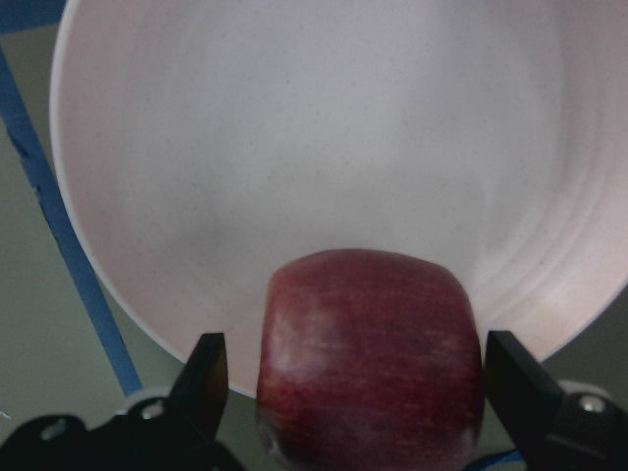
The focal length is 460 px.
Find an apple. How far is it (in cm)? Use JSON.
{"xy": [369, 383], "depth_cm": 11.8}
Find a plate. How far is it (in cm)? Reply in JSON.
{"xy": [236, 139], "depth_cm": 16.0}
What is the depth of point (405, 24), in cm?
14.6
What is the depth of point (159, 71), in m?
0.14
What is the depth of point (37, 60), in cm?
15.3
